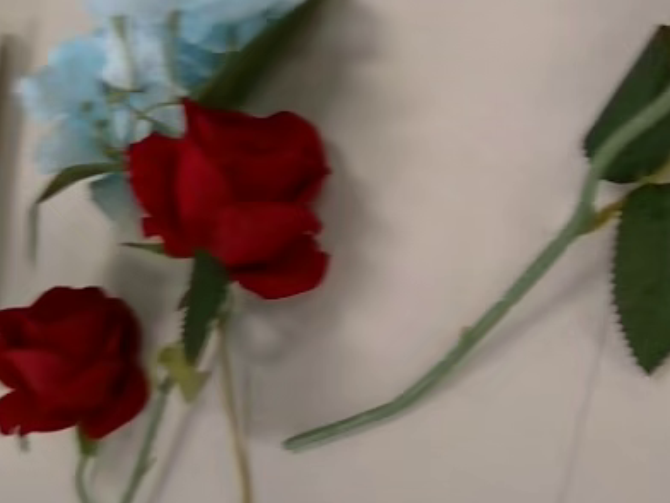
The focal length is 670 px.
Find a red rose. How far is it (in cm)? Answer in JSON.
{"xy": [250, 195], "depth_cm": 26.1}
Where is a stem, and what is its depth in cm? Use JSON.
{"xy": [426, 382], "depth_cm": 26.6}
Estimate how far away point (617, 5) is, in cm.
22.4
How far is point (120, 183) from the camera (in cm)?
35.6
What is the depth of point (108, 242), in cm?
41.4
